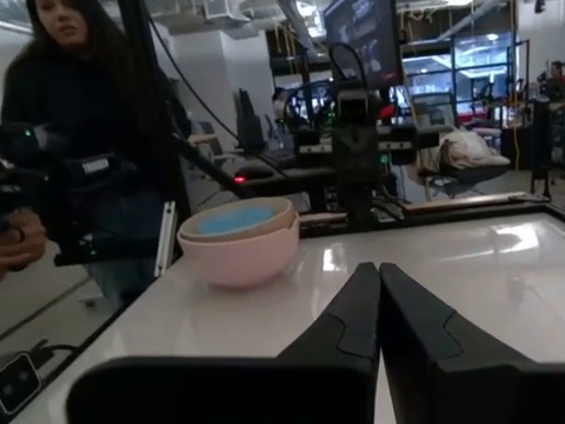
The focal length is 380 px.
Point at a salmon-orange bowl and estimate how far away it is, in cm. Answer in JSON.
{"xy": [237, 264], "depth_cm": 53.2}
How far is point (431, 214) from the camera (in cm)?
78.9
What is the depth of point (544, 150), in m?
3.129
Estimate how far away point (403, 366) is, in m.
0.077
